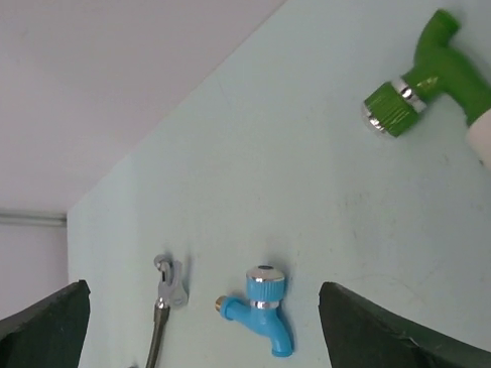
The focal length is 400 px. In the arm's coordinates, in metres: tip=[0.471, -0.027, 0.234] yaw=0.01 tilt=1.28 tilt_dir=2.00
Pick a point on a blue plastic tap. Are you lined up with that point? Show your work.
Blue plastic tap: pixel (265, 280)
Going straight down, the gripper lands at: (454, 296)
Offset right in the image ≈ -0.156 m
Offset up in the image ≈ 0.022 m
Image right, in the arm's axes = (cos(yaw), sin(yaw)) = (cos(0.01), sin(0.01)) = (1.000, 0.010)
Image up, in the arm's axes = (-sin(yaw), cos(yaw)) = (-0.010, 1.000)
Move = offset right × image right + offset up × image up = -0.156 × (1.000, 0.010) + 0.022 × (-0.010, 1.000) = (-0.156, 0.020) m
Goal = tip + move = (0.471, -0.027) + (-0.156, 0.020) = (0.315, -0.007) m
Length of the move = √((-0.156)² + 0.020²) = 0.157 m
Lined up (within 0.02 m)? 0.157 ≥ 0.02, so no
